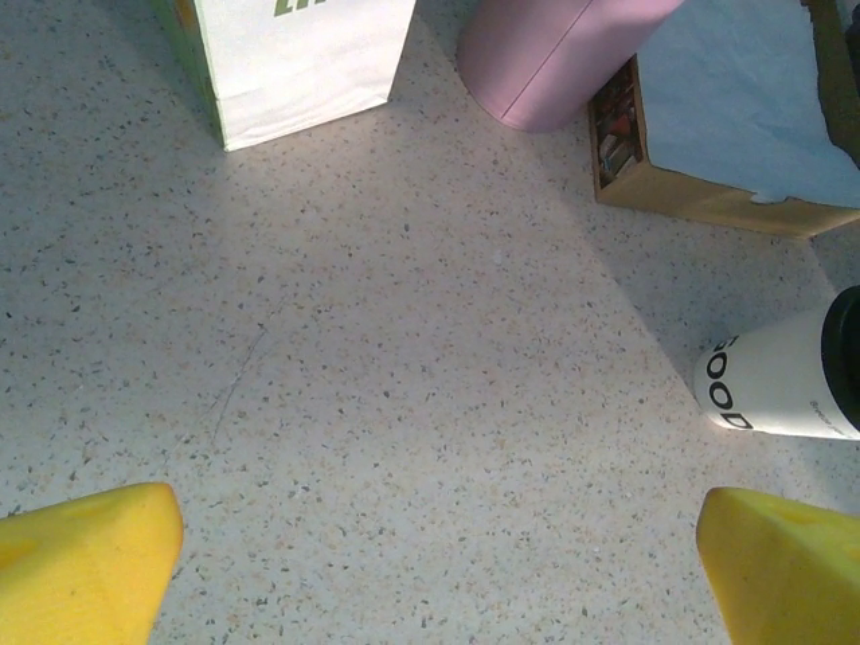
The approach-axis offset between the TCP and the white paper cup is 19 cm.
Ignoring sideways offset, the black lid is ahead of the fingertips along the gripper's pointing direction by 17 cm.
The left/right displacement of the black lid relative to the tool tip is 21 cm right.
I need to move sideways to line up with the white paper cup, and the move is 20 cm right.
